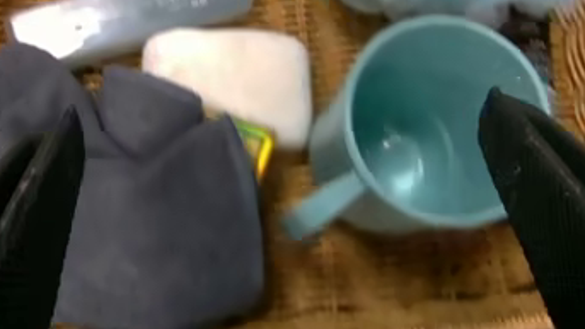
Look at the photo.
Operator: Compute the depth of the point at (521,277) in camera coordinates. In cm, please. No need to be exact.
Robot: 31 cm, roughly.
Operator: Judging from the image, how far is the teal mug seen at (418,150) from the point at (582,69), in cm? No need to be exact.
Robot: Roughly 10 cm in a straight line.
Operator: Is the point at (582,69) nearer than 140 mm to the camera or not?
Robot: No
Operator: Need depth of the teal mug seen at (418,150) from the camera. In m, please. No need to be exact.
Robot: It's 0.29 m away.
